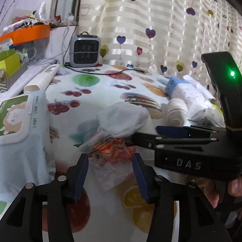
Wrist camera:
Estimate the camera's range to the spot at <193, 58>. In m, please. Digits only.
0.555

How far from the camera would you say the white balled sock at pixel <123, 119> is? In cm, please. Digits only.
14.7

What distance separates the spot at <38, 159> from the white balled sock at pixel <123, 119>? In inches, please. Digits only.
4.2

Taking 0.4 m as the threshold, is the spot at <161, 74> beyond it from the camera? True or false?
True

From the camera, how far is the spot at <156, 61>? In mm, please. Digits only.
613

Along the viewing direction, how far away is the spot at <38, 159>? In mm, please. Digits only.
75

